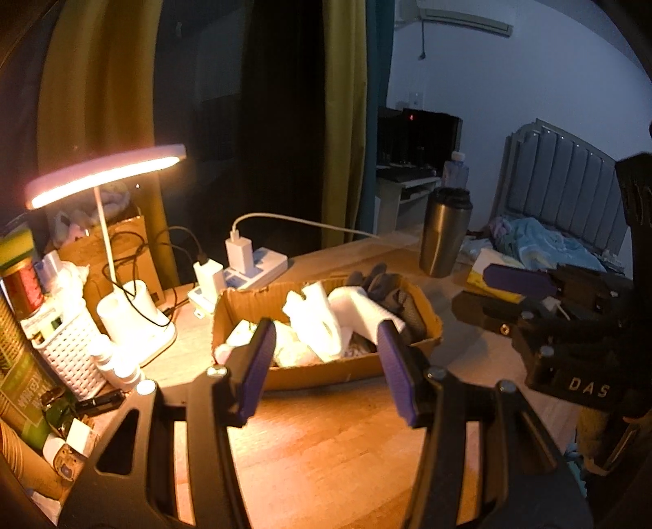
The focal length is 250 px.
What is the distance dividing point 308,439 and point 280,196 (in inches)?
37.45

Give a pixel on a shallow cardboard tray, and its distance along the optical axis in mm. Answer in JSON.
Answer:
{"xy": [326, 374], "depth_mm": 243}

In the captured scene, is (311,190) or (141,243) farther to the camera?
(311,190)

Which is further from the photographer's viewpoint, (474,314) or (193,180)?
(193,180)

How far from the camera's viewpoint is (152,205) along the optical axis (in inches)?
14.50

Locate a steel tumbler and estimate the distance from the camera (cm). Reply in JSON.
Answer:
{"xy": [444, 236], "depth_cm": 40.9}

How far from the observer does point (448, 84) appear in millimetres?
1402

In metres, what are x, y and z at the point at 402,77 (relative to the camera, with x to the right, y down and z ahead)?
(0.639, -1.515, 1.537)

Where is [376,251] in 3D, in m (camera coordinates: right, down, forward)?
(0.117, -0.027, 0.543)

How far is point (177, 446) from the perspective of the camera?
0.18m

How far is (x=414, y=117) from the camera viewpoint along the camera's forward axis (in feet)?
4.91

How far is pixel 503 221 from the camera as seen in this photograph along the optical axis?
58.24 inches

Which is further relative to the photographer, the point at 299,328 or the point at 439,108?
the point at 439,108

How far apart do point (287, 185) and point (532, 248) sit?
4.532 feet

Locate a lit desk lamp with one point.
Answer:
(106, 175)

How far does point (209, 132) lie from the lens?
68.8 centimetres

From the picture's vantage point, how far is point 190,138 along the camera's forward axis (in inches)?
25.28

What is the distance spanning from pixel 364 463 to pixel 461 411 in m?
0.20

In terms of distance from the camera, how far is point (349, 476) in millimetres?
175

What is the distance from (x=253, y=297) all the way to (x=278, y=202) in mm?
772
